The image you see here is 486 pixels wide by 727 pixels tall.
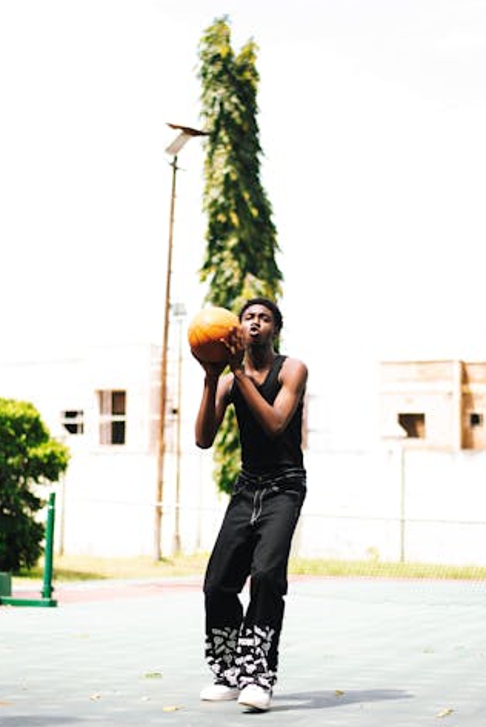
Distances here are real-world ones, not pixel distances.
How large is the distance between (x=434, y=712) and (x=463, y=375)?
44.2m

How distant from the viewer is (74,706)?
7591mm

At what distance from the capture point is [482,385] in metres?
51.0

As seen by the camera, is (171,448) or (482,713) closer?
(482,713)

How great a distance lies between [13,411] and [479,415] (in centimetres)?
3122

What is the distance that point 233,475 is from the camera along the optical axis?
31.4 metres

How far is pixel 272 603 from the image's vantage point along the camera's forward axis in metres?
7.41

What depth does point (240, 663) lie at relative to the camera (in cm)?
760

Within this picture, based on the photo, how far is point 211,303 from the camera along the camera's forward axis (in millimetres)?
33861

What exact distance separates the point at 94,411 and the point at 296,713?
40740mm

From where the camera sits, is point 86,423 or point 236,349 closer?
point 236,349

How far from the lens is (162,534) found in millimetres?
30216

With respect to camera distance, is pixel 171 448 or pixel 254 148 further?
pixel 171 448

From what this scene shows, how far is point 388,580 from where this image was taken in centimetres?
2398

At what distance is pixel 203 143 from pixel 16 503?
15.1 meters

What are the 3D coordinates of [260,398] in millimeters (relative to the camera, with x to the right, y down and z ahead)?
(91, 182, 7218)

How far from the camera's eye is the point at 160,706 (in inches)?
300

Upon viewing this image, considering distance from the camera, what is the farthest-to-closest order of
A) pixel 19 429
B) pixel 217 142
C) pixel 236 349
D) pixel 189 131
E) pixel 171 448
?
1. pixel 171 448
2. pixel 217 142
3. pixel 189 131
4. pixel 19 429
5. pixel 236 349

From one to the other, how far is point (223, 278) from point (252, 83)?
5.10 metres

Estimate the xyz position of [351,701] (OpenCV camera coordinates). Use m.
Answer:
(0.62, 1.95, 8.01)

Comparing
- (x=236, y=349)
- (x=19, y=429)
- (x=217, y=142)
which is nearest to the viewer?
(x=236, y=349)

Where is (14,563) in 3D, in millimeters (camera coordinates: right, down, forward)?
(-3612, 3160, 22134)

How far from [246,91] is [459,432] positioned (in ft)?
64.7
